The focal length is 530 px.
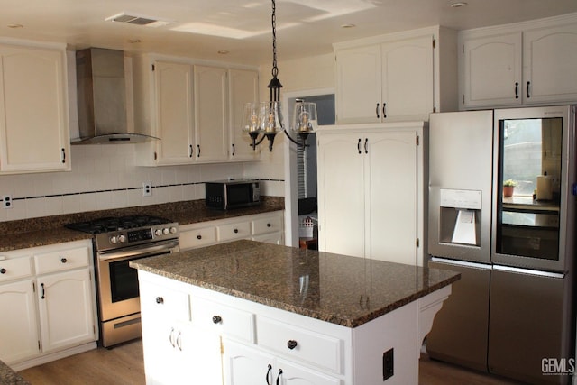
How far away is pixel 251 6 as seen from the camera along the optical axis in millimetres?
3170

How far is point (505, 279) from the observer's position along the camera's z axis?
3379 millimetres

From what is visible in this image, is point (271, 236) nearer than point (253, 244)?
No

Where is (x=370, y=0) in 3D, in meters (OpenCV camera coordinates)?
(0.48, -1.11, 3.07)

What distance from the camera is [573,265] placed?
324cm

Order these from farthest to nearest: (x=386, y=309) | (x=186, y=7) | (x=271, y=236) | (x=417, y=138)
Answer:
1. (x=271, y=236)
2. (x=417, y=138)
3. (x=186, y=7)
4. (x=386, y=309)

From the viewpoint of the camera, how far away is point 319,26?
3701 mm

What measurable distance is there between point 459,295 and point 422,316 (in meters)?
1.32

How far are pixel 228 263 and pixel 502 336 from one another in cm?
187

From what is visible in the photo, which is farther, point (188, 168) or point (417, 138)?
point (188, 168)

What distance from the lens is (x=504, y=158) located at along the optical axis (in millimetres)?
3348

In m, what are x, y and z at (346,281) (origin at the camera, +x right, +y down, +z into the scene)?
(0.27, 0.41, 2.46)

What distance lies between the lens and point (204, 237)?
15.6ft

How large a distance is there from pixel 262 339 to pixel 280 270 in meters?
0.44

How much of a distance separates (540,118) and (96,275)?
10.7 ft

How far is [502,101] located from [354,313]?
2436mm

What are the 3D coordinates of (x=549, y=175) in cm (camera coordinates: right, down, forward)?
(156, -10, 318)

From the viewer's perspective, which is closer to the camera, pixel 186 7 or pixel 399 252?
pixel 186 7

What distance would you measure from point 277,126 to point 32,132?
2.26m

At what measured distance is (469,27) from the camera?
3814 millimetres

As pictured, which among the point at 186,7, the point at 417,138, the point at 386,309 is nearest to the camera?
the point at 386,309

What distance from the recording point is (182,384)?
9.39ft

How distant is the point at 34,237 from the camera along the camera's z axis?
3.91 metres
